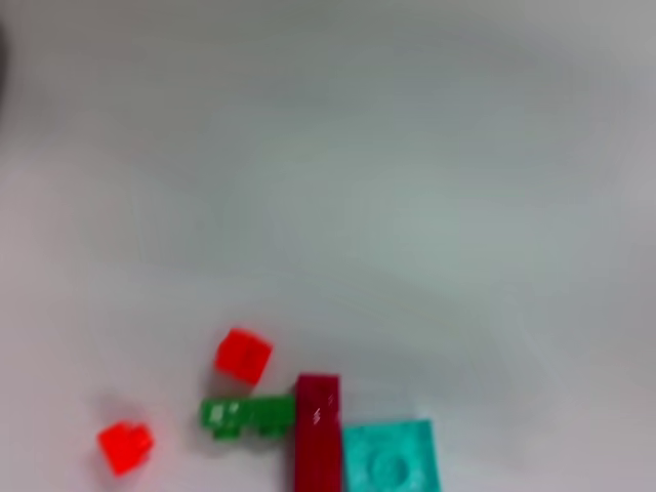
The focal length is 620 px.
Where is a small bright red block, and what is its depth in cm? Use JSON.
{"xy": [242, 354], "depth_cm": 21.5}
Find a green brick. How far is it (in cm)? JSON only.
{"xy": [270, 415], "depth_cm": 20.9}
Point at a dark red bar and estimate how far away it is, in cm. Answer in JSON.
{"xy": [318, 468], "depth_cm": 21.0}
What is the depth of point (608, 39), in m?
0.280
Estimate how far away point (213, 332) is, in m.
0.229
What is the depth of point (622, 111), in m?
0.270
